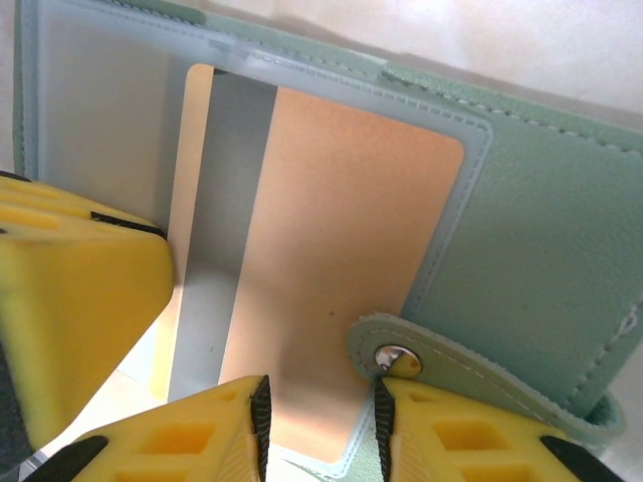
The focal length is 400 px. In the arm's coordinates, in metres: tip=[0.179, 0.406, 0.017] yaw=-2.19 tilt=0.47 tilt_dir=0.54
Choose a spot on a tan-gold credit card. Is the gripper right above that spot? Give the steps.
Tan-gold credit card: at (343, 251)
Spot straight below the gripper: (327, 390)
Offset right in the picture ≈ 0.004 m
Offset up in the picture ≈ 0.036 m
Picture right, in the arm's axes = (cos(yaw), sin(yaw)) = (cos(-2.19), sin(-2.19)) = (-0.580, -0.814)
Picture up, in the arm's axes = (-sin(yaw), cos(yaw)) = (0.814, -0.580)
Move = offset right * picture right + offset up * picture up = 0.004 * (-0.580, -0.814) + 0.036 * (0.814, -0.580) = (0.027, -0.024) m
Target = tip + move = (0.179, 0.406) + (0.027, -0.024) = (0.206, 0.382) m
Length of the move = sqrt(0.027^2 + (-0.024)^2) = 0.036 m
Lined up (within 0.02 m)? 0.036 >= 0.02, so no
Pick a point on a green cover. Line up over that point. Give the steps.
Green cover: at (548, 251)
Spot straight below the gripper: (327, 390)
Offset right in the picture ≈ 0.042 m
Offset up in the picture ≈ 0.040 m
Picture right, in the arm's axes = (cos(yaw), sin(yaw)) = (cos(-2.19), sin(-2.19)) = (-0.580, -0.814)
Picture up, in the arm's axes = (-sin(yaw), cos(yaw)) = (0.814, -0.580)
Move = offset right * picture right + offset up * picture up = 0.042 * (-0.580, -0.814) + 0.040 * (0.814, -0.580) = (0.008, -0.057) m
Target = tip + move = (0.179, 0.406) + (0.008, -0.057) = (0.187, 0.349) m
Length of the move = sqrt(0.008^2 + (-0.057)^2) = 0.058 m
Lined up already (within 0.02 m)? 0.058 >= 0.02, so no
